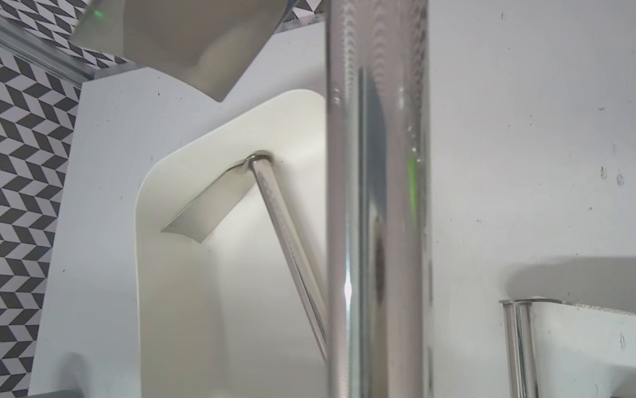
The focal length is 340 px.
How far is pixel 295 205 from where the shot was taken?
1.241 ft

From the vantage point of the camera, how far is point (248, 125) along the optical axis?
359 mm

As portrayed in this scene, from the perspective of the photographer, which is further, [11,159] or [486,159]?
[11,159]

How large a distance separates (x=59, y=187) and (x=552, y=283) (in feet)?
2.506

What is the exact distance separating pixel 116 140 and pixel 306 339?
438 mm

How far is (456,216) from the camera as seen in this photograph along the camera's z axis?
0.989 feet

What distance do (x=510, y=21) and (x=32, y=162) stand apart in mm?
732

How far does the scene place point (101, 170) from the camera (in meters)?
0.576

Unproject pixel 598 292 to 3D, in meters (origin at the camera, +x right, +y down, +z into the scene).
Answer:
(0.218, 0.067, 0.235)

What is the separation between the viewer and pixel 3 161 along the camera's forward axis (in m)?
0.605

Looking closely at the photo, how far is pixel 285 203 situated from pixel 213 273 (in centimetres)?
12.4

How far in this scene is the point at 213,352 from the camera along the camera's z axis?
37.7cm

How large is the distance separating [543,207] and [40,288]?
30.02 inches

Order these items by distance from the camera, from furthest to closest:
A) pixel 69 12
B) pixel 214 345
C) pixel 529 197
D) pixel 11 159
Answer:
pixel 11 159
pixel 69 12
pixel 214 345
pixel 529 197

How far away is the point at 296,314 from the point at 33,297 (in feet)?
1.733

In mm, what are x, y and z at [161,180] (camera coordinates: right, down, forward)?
(-158, -15, 369)

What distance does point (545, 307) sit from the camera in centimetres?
24.9

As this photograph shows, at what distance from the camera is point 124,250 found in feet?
1.661

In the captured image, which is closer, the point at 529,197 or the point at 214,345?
the point at 529,197

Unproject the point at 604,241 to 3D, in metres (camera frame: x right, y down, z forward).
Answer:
(0.226, 0.030, 0.243)

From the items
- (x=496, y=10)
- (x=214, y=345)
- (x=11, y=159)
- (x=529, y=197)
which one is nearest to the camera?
(x=529, y=197)

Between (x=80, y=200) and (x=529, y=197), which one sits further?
(x=80, y=200)

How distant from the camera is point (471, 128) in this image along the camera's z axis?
319 millimetres
